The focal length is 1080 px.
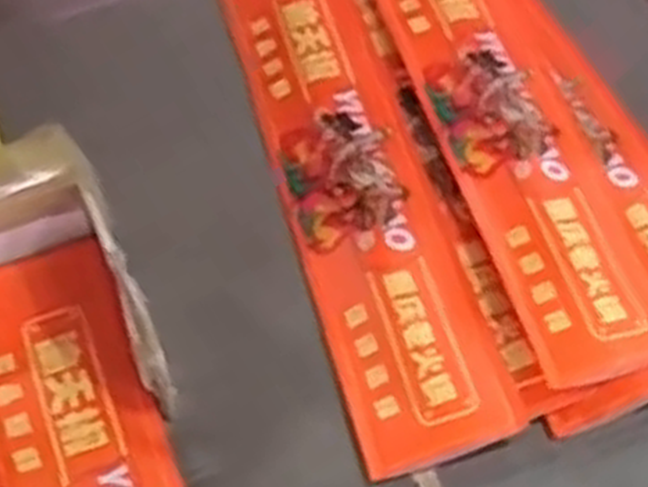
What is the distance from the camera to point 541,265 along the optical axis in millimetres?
508

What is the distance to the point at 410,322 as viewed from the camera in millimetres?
507

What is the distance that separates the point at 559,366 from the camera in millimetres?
478

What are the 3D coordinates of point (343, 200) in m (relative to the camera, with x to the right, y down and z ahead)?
(0.011, -0.022, 0.559)

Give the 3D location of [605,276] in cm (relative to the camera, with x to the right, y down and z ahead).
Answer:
(13.3, 1.5, 50.0)

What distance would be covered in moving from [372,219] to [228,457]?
5.43 inches

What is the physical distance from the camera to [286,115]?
60.0 centimetres

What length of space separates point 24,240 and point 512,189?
9.31 inches

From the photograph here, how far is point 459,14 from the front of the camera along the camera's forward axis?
24.05 inches

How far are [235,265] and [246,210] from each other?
0.033 m

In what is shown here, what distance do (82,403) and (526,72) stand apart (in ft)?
0.933

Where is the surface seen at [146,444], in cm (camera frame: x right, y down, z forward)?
(-7.8, 9.0, 48.7)

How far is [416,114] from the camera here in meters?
0.583

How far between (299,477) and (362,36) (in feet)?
0.848

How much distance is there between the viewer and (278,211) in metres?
0.566

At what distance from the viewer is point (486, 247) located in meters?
0.524

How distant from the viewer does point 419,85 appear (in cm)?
58.5

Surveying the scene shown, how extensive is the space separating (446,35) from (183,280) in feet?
0.646
